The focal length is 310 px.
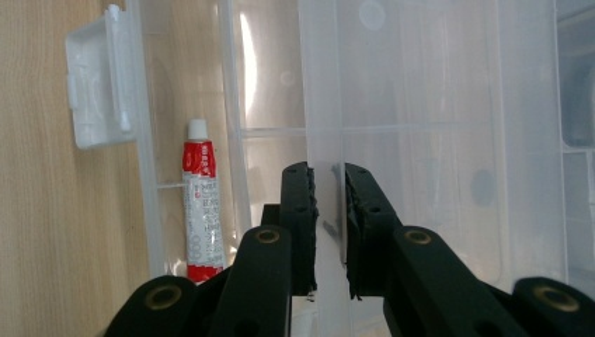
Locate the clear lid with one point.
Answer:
(323, 106)

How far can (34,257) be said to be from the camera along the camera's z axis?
210 millimetres

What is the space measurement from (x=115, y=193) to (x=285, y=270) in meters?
0.219

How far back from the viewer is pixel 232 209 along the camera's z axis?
0.872 feet

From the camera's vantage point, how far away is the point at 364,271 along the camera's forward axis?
3.09 inches

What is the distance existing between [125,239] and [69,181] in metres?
0.058

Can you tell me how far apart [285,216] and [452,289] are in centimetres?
4.0

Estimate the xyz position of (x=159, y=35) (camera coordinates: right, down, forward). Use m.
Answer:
(-0.113, -0.108, 0.249)

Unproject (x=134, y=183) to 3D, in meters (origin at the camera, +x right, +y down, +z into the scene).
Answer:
(-0.127, 0.012, 0.237)

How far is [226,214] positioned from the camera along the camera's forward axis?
0.855 feet

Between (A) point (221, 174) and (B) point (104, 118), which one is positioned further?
(A) point (221, 174)

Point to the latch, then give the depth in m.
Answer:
(98, 84), 0.178 m

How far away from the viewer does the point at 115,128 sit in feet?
0.542

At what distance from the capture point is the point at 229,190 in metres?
0.266

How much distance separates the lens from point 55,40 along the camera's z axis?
219 mm

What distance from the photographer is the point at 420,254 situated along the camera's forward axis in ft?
0.215

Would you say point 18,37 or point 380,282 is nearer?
point 380,282

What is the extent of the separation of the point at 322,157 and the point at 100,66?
0.504 feet
